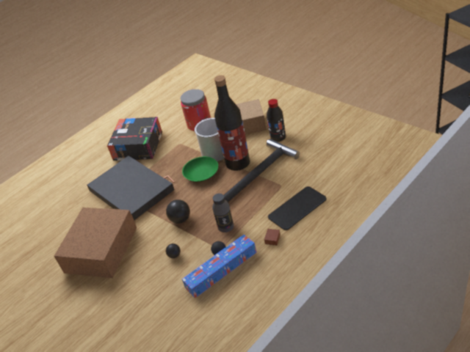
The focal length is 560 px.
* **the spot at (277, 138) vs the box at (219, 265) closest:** the box at (219, 265)
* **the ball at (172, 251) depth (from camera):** 1.4 m
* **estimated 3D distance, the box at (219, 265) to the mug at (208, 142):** 0.4 m
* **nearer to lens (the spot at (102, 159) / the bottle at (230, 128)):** the bottle at (230, 128)
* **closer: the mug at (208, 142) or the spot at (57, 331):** the spot at (57, 331)
